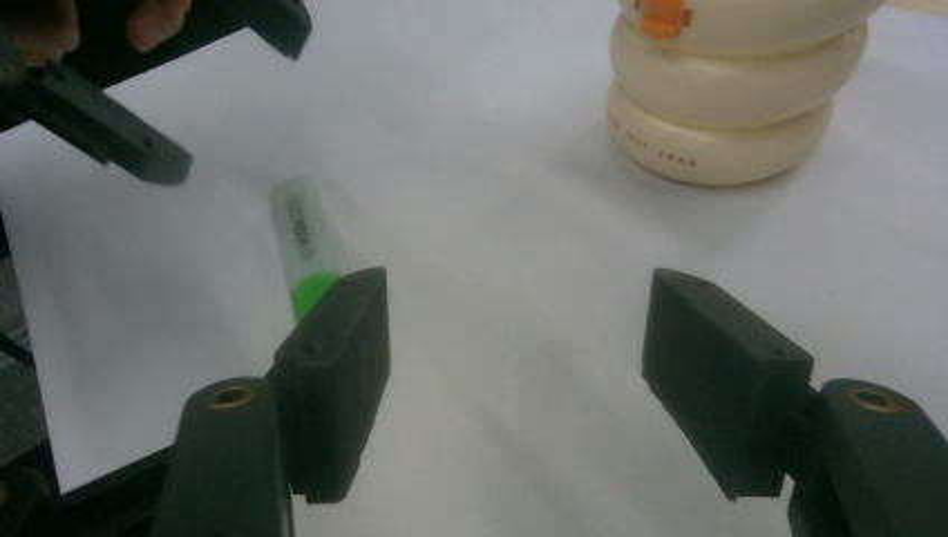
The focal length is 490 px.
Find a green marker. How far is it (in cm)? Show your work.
Position in the image: (311, 251)
Endpoints: (282, 252), (337, 239)
Span in pixels = √((337 - 282)² + (252 - 239)²) = 57 px
Physical span ≈ 2.7 cm
Depth = focal length × physical span / span in pixels = 490 × 2.7 / 57 = 23.2 cm
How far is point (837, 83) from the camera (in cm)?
19.2
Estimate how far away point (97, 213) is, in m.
0.290
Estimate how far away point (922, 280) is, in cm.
18.6
